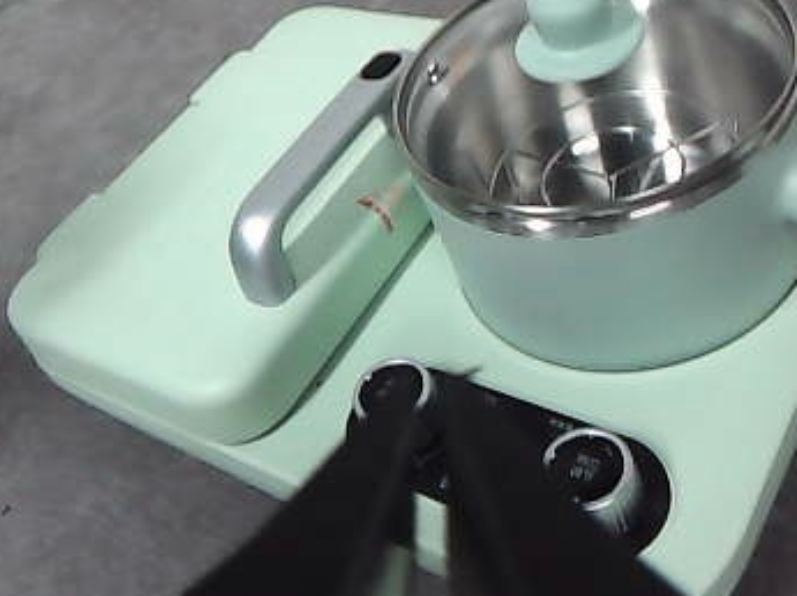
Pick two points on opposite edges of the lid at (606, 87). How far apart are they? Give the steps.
Real span ≈ 15.0 cm
Endpoints: (409, 155), (792, 24)
Apparent span = √((792 − 409)² + (155 − 24)²) = 405 px
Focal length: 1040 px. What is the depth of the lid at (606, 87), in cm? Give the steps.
Distance from the camera = focal length × real span ÷ apparent span = 1040 × 15.0 ÷ 405 = 38.5 cm
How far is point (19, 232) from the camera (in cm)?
69.8
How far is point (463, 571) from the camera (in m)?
0.108
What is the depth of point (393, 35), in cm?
56.5
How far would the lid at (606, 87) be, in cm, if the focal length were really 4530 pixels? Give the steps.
Distance from the camera = focal length × real span ÷ apparent span = 4530 × 15.0 ÷ 405 = 167.8 cm
